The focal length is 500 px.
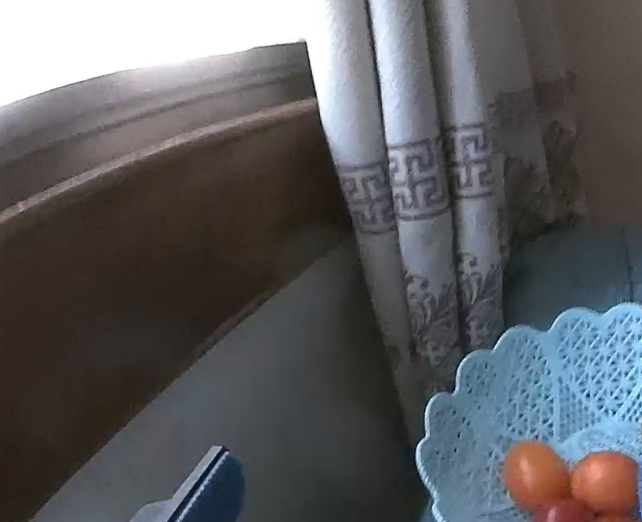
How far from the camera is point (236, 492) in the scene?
99 millimetres

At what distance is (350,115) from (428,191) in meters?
0.07

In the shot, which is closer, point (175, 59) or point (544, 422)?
point (544, 422)

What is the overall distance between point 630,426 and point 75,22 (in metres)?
0.47

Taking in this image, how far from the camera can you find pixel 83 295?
21.4cm

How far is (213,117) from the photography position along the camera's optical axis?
0.41m

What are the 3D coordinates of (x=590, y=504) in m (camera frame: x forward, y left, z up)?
(0.190, -0.125, -0.117)

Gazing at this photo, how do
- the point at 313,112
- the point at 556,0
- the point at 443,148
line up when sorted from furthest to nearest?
the point at 556,0
the point at 313,112
the point at 443,148

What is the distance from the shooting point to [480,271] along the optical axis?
320 millimetres

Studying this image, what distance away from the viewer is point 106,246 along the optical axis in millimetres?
226

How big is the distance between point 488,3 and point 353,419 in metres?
0.48

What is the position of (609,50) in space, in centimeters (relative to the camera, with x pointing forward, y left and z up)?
(93.4, -63.1, 51.3)

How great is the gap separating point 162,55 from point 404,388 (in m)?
0.34

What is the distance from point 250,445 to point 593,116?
3.587ft

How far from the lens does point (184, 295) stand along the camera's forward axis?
266mm

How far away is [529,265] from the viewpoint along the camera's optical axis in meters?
0.47

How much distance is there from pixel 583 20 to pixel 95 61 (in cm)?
106.1

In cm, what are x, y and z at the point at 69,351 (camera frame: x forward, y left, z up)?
(20.5, 11.8, -3.7)

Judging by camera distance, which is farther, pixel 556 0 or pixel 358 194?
pixel 556 0

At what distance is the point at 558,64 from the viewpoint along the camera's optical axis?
695 millimetres

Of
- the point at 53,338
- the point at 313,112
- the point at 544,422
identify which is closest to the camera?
the point at 53,338

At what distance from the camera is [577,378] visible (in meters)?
0.28

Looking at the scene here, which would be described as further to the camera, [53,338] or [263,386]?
[263,386]
